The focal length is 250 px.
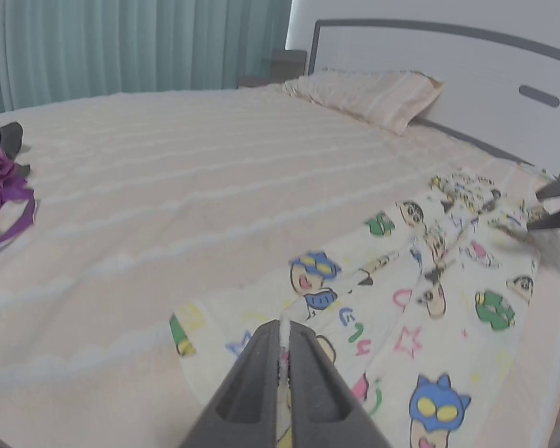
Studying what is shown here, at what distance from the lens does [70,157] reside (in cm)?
33.9

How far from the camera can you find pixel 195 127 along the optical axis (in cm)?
51.6

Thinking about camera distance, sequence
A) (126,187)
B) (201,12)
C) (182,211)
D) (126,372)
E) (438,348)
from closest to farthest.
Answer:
(126,372) < (438,348) < (182,211) < (126,187) < (201,12)

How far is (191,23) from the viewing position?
1066 millimetres

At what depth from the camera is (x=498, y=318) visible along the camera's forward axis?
0.163 m

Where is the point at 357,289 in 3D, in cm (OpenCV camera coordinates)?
(5.3, 4.6, 16.6)

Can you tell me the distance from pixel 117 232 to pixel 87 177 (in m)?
0.154

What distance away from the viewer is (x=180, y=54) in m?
1.153

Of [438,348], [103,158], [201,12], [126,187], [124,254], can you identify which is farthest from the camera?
[201,12]

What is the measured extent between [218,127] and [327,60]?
1.096 m

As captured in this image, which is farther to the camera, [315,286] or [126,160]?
[126,160]

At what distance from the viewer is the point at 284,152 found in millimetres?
438

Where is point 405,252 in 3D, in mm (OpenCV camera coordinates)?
(112, 27, 207)

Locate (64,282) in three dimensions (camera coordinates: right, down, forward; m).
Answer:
(-0.174, 0.052, 0.160)

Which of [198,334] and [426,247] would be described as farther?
[426,247]

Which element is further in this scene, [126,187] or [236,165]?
[236,165]

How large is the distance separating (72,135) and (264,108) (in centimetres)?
56.9

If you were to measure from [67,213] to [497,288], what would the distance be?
0.460 meters

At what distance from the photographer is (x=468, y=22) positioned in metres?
0.609

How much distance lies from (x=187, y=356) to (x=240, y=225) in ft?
0.467

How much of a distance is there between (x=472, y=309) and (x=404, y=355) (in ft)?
0.291

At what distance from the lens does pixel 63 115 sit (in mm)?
578

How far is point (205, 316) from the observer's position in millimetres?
148
